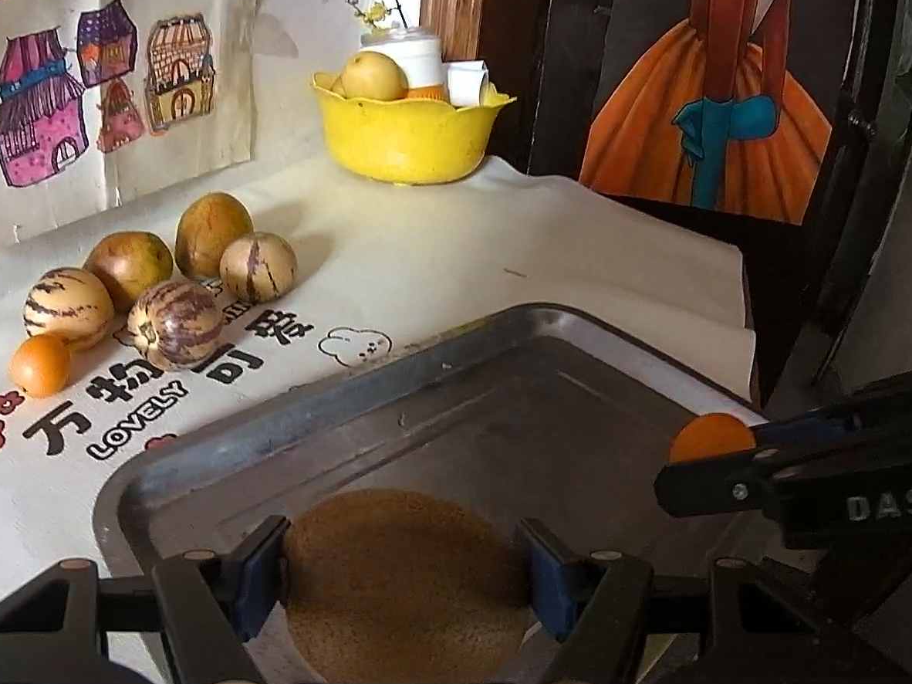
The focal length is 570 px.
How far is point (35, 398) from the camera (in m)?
0.268
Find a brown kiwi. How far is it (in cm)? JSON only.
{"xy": [407, 589], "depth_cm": 11.6}
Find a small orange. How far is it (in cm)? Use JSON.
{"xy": [39, 366], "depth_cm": 25.7}
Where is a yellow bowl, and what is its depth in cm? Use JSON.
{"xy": [403, 139], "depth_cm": 50.5}
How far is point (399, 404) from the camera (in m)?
0.291
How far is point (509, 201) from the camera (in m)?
0.556
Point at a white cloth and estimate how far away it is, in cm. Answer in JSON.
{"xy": [464, 268], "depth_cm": 42.5}
